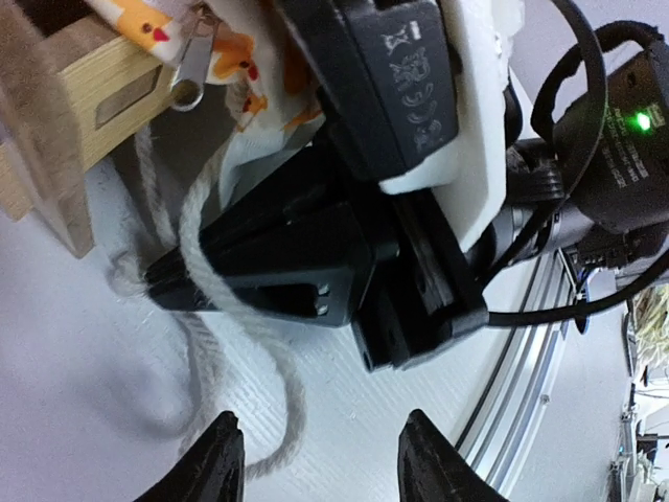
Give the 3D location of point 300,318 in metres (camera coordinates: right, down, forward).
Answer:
(-0.010, 0.028, 0.137)

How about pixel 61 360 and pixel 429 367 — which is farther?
pixel 429 367

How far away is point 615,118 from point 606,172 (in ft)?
0.061

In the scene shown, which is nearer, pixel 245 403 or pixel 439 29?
pixel 439 29

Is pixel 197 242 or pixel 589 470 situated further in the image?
pixel 589 470

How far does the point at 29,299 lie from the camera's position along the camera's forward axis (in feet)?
0.350

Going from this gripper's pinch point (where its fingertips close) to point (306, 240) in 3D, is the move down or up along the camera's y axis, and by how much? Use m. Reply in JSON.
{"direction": "up", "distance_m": 0.054}

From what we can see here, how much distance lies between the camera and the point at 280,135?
0.099 metres

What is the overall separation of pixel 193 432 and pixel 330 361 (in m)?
0.078

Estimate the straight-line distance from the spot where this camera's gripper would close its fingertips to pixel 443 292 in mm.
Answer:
53

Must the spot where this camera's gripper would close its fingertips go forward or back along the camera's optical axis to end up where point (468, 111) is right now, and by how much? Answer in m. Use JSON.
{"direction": "back", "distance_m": 0.030}

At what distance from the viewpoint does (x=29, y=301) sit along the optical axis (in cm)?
10.6

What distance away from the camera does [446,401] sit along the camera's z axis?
8.68 inches

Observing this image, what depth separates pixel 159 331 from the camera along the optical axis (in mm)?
136

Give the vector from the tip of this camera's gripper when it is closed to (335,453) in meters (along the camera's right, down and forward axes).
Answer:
(0.006, 0.056, 0.073)

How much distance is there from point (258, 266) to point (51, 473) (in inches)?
4.88

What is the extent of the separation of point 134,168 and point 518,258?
175 millimetres

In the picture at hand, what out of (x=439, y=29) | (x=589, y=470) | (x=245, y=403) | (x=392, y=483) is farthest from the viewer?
(x=589, y=470)

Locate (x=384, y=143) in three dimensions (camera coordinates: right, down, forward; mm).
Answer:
(11, -19, 64)

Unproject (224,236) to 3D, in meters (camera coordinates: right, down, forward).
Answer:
(-0.034, -0.003, 0.115)

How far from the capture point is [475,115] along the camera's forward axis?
63 millimetres

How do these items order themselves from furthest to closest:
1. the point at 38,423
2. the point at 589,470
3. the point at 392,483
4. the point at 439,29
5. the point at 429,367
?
1. the point at 589,470
2. the point at 429,367
3. the point at 392,483
4. the point at 38,423
5. the point at 439,29

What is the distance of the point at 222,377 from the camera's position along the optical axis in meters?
0.146

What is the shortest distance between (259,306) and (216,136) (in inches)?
3.68

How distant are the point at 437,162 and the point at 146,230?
0.121 m

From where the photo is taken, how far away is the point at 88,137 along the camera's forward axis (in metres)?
0.072

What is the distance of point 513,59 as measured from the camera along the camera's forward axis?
49.6 cm
